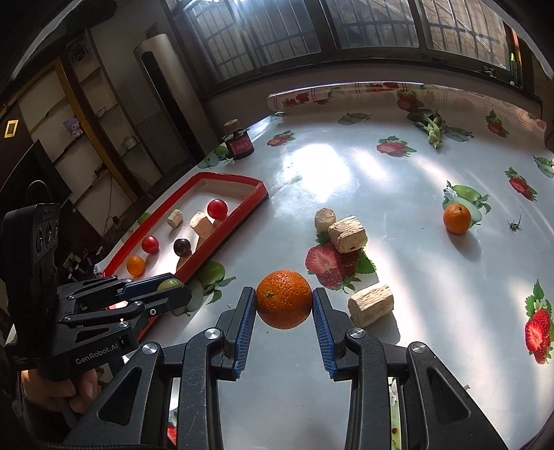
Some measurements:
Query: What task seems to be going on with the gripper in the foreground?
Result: The gripper seems to be picking up or placing an orange on the table.
Query: How much more distant from the viewpoint is the point at column 252, row 231 than the point at column 110, row 304 (inches)? Round it. Say it as you would aloud.
Result: Six inches.
Query: In this image, is the point at column 251, row 87 over 27 inches away from the camera? Yes or no?
Result: Yes.
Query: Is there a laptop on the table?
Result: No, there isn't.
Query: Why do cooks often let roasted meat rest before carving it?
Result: Resting helps the meat keep more of its juices when it is cut.
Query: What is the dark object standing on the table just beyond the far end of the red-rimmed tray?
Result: It is a small dark bottle or jar with a lid.
Query: Please report the distance between the lens and the point at column 339, row 136. Give it in inches. Round it. Say it as you would aloud.
Result: Sixteen inches.
Query: What distance is the pebbled orange seen at column 284, row 298 from the camera at (inches)? Round it. Say it as you would aloud.
Result: Five inches.
